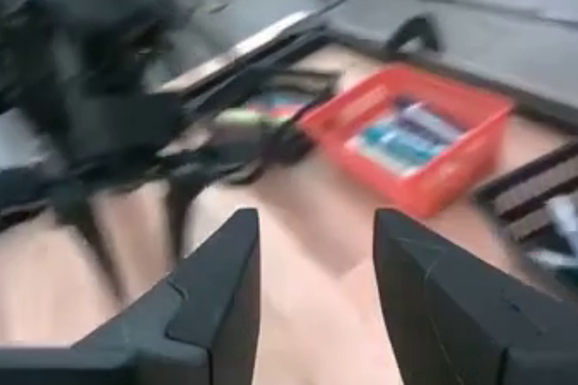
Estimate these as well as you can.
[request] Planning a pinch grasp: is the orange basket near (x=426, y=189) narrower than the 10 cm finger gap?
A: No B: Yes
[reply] A
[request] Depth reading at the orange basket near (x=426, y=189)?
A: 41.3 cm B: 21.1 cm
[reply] A
